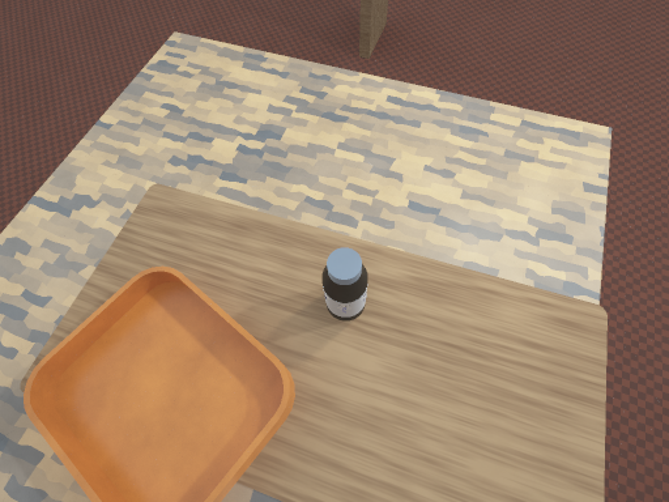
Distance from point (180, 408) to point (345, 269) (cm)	21.6 cm
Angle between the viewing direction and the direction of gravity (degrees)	26°
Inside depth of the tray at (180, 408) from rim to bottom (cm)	3.1 cm
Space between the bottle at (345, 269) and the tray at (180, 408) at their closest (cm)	7.1 cm
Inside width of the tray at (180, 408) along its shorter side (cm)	16.9 cm
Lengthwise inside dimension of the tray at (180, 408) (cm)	20.3 cm
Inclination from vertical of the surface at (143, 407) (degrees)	90°
